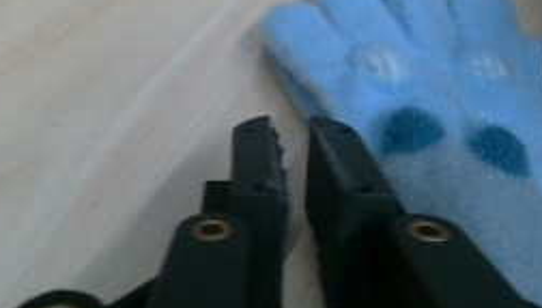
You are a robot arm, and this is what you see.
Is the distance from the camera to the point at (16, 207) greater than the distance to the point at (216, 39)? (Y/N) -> N
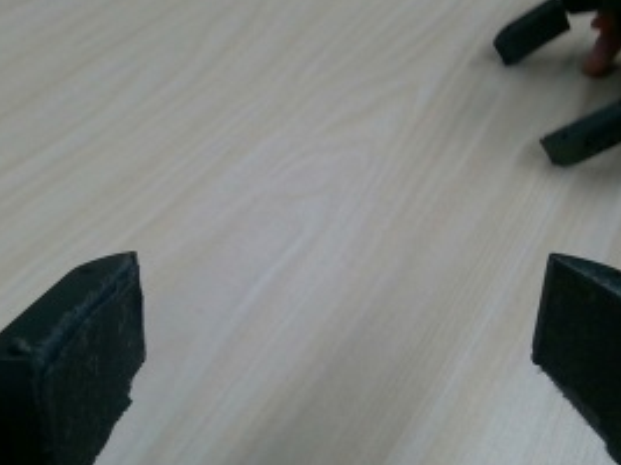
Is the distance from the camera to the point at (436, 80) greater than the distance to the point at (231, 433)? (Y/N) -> Y
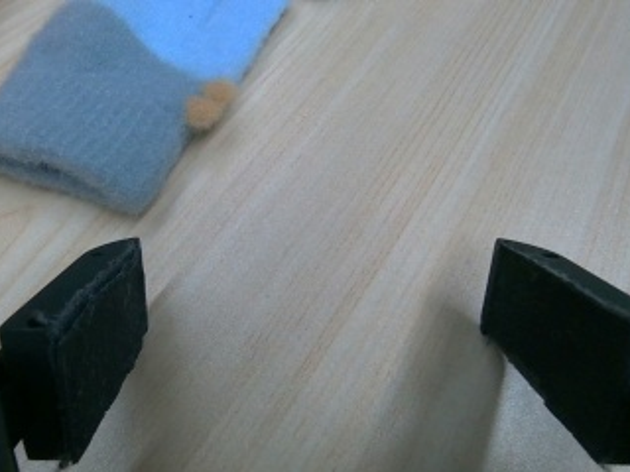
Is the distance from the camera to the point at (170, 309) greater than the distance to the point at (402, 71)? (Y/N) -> N
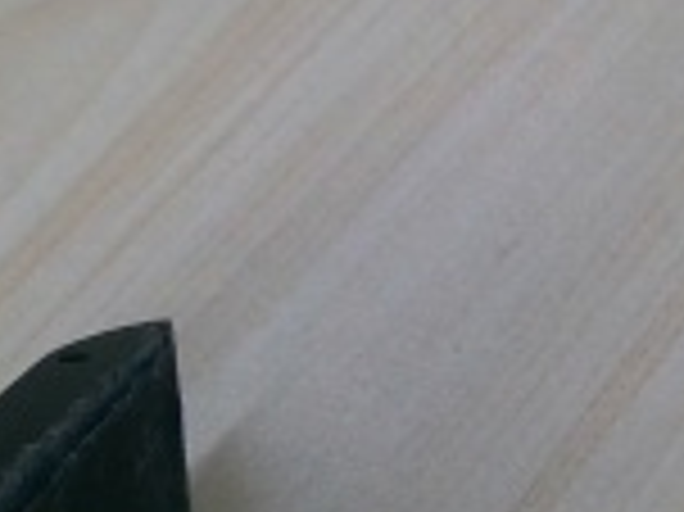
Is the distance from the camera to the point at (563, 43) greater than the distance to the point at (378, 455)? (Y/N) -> Y
